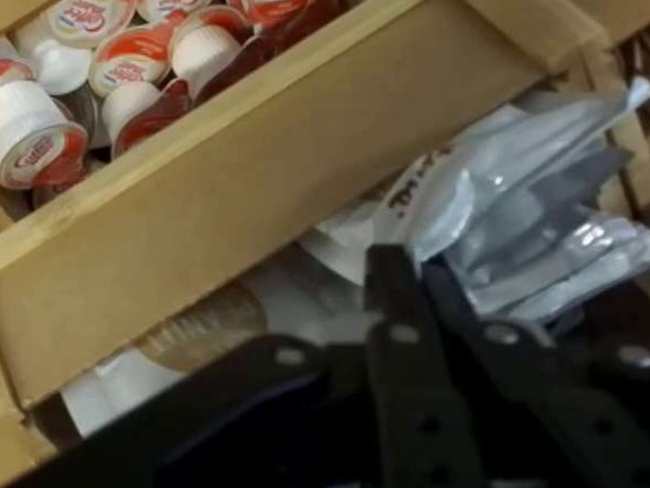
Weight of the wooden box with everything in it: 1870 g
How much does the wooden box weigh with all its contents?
The wooden box weighs 1870 g with everything in it.
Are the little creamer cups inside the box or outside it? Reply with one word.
Inside
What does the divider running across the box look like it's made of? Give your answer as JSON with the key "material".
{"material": "wood"}
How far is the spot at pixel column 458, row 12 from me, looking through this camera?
22.1 centimeters
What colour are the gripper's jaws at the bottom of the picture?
Black
